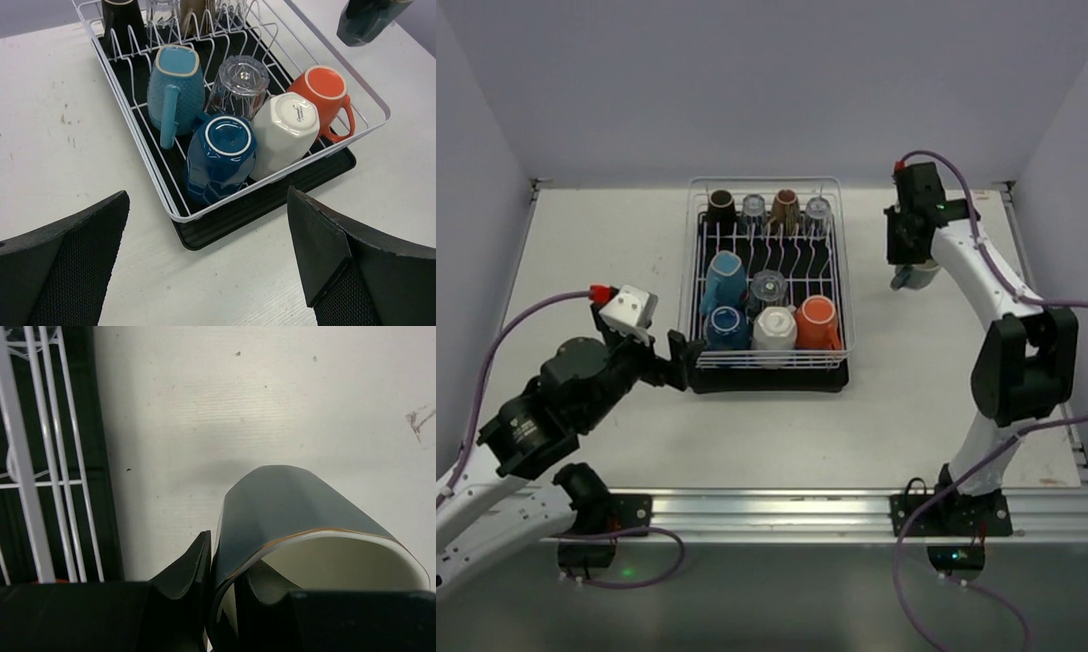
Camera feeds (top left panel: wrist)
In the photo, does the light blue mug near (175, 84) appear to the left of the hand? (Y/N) Y
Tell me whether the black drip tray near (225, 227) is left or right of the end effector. Confirmed: right.
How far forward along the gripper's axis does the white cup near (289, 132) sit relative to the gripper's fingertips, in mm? The white cup near (289, 132) is 135 mm ahead.
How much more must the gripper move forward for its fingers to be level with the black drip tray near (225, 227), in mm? Around 97 mm to go.
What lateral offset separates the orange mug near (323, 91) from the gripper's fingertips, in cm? Something like 13.6 cm to the right.
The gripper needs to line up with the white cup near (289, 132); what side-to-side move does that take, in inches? Best guess: 3.2 in to the right.
